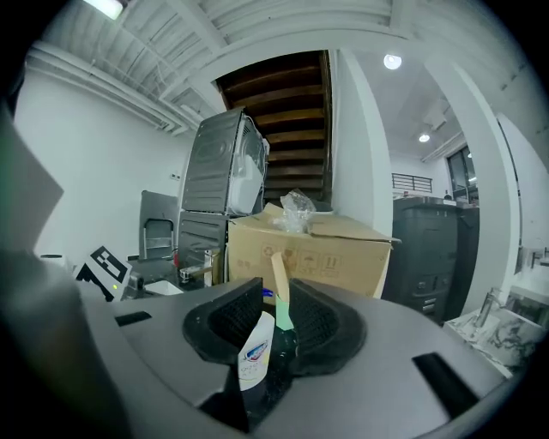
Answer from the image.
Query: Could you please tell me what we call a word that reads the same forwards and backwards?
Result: A palindrome
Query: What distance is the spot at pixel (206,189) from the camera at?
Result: about 857 millimetres
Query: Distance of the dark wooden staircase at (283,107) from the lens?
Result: about 1370 millimetres
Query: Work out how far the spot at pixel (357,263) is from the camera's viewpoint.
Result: about 307 millimetres
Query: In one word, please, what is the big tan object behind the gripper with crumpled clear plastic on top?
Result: Box
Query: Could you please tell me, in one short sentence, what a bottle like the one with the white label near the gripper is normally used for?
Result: It is normally used for holding a liquid.
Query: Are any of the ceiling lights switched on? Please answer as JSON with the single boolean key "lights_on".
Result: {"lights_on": true}
